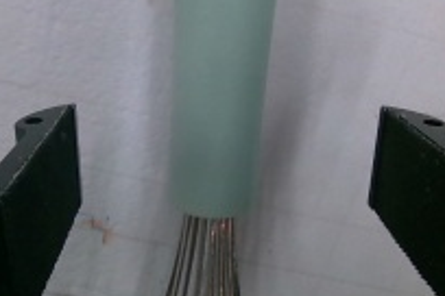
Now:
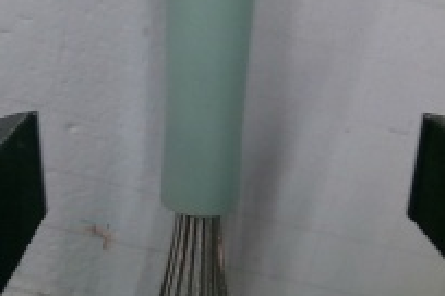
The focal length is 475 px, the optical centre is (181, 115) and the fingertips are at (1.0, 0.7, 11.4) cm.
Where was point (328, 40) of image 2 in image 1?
[361, 11]
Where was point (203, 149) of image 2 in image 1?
[218, 146]
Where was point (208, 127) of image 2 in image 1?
[225, 117]
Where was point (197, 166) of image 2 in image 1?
[212, 161]
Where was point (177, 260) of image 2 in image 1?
[186, 258]
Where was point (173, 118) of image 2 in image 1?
[183, 108]
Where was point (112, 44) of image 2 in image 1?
[111, 15]
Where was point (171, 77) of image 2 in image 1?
[183, 57]
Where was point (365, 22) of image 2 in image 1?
out of view
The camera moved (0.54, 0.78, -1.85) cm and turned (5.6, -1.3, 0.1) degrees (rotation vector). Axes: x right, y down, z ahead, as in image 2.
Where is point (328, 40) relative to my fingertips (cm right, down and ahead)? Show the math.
Match in image 1: (361, 11)
Lens distortion: small
Corrected for the turn = (361, 11) rotated by (-5.6, 1.3, -0.1) degrees = (370, 58)
Shift in x = 370 - 328 = 42 px
Pixels from centre = 370 - 181 = 189 px
Depth = (focal length * move right - pixels from centre * move ahead) / shift = (475 * 0.54 - 189 * (-1.85)) / 42 = (256.5 - (-349.65)) / 42 = 606.15 / 42 = 14.4 cm
Right of the camera = (x - centre x) * depth / focal length = (328 - 181) * 14.4 / 475 = 4.5 cm
Down from the camera = (y - centre y) * depth / focal length = (40 - 115) * 14.4 / 475 = -2.3 cm
Offset = (right, down, depth) - fingertips = (4.5, -2.3, 14.4) - (1.0, 0.7, 11.4) = (3.5, -3.0, 3.0) cm
Between the fingers? no
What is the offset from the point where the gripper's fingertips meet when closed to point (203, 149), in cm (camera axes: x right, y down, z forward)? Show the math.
Match in image 1: (218, 146)
Lens distortion: small
Corrected for the turn = (218, 146) rotated by (-5.6, 1.3, -0.1) degrees = (229, 193)
Shift in y = 193 - 149 = 44 px
Pixels from centre = 193 - 115 = 78 px
Depth = (focal length * move down - pixels from centre * move ahead) / shift = (475 * 0.78 - 78 * (-1.85)) / 44 = (370.5 - (-144.3)) / 44 = 514.8 / 44 = 11.7 cm
Right of the camera = (x - centre x) * depth / focal length = (203 - 181) * 11.7 / 475 = 0.5 cm
Down from the camera = (y - centre y) * depth / focal length = (149 - 115) * 11.7 / 475 = 0.8 cm
Offset = (right, down, depth) - fingertips = (0.5, 0.8, 11.7) - (1.0, 0.7, 11.4) = (-0.5, 0.1, 0.3) cm
Between the fingers? yes
